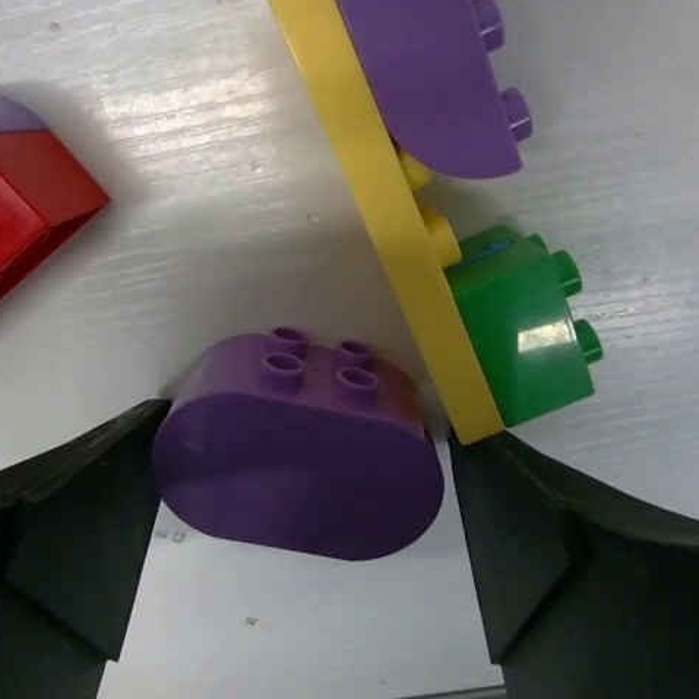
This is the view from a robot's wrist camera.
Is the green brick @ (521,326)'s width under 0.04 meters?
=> Yes
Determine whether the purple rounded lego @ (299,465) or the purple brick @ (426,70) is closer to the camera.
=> It's the purple brick.
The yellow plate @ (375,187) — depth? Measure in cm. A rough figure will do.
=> About 10 centimeters from the camera.
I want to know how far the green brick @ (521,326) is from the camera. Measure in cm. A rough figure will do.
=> That's 11 centimeters.
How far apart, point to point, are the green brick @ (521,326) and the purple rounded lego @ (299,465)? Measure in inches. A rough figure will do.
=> The distance is about 2 inches.
